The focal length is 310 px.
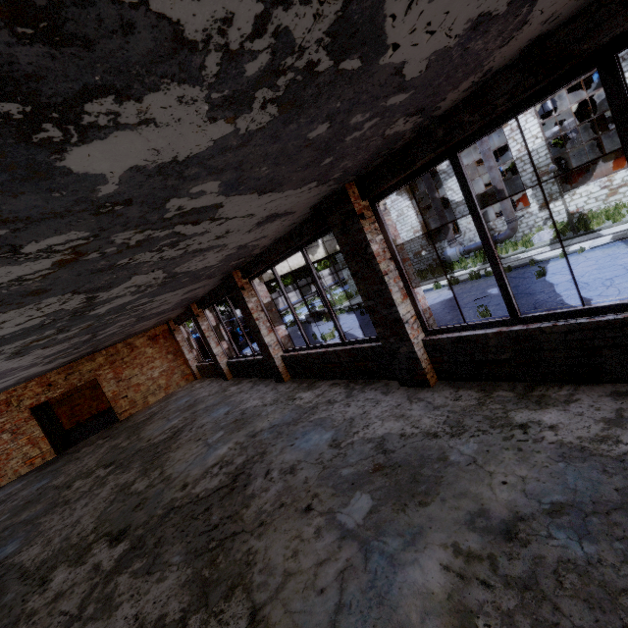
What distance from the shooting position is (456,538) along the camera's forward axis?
7.77ft

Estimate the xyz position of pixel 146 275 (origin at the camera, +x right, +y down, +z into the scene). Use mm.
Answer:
(-2306, -534, 4328)

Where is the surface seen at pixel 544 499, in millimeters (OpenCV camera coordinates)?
(1723, 1393, 2352)

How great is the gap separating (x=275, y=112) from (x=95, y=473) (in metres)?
9.74

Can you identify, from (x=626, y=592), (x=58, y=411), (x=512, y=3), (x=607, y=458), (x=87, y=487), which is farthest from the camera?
(x=58, y=411)

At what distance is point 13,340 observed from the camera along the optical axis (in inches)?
178

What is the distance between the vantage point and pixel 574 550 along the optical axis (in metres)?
1.96

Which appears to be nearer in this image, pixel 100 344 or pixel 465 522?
pixel 465 522

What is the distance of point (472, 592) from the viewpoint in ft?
6.54

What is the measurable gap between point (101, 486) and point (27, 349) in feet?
11.1

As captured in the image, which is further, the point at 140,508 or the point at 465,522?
the point at 140,508

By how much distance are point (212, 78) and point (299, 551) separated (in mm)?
3568

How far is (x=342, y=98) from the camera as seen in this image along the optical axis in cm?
206

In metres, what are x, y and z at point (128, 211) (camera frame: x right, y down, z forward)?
(-1.33, -0.74, 2.25)

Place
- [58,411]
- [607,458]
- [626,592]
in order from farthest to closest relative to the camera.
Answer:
[58,411] → [607,458] → [626,592]

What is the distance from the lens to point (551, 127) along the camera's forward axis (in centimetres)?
3028

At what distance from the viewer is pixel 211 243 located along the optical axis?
424 centimetres

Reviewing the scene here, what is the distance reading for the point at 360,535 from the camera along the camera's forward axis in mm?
2766

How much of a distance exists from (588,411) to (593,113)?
39.0 meters

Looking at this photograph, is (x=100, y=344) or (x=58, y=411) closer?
(x=100, y=344)

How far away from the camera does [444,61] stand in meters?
2.19

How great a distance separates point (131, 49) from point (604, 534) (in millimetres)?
3492

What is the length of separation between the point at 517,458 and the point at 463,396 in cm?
131
